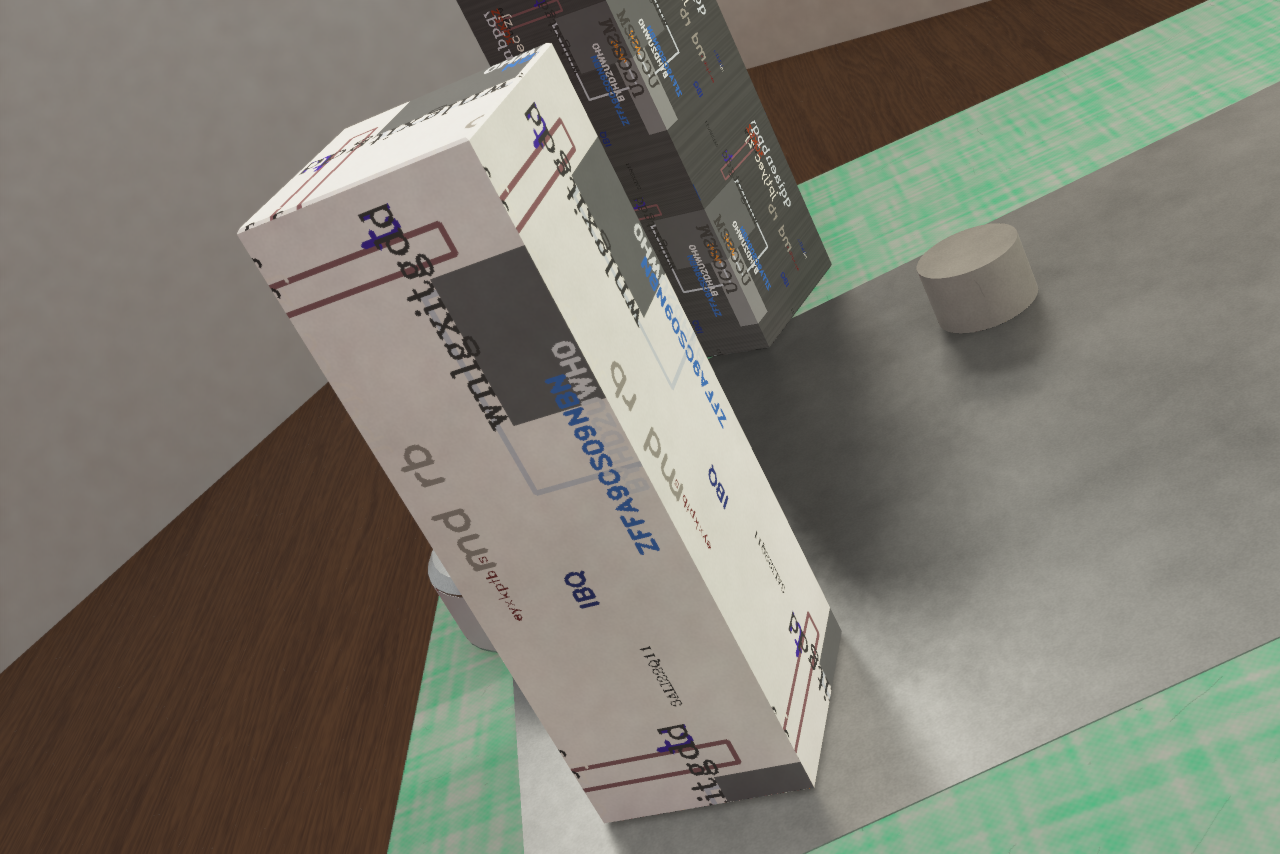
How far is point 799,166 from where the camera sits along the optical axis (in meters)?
3.273

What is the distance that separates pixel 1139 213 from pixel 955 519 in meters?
0.200

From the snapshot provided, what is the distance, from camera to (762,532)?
0.418 m

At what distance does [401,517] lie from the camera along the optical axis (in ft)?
8.610

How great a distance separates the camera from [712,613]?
37.7cm

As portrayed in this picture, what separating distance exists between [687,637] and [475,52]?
3.701 metres

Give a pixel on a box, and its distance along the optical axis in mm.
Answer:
(559, 437), 359 mm

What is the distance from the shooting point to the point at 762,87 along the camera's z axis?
3.955 metres

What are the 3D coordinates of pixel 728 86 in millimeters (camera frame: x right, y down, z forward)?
(39, -149, 649)

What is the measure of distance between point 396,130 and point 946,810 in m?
0.219

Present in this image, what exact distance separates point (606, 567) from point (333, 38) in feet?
11.157

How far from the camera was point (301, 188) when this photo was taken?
356mm

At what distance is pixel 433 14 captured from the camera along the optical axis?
3.804m

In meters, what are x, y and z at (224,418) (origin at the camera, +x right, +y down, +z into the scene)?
(-0.912, -0.019, 3.258)

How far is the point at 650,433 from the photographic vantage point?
0.367m

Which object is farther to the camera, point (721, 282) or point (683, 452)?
point (721, 282)

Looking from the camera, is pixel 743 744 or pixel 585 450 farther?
pixel 743 744

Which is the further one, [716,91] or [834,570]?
[716,91]
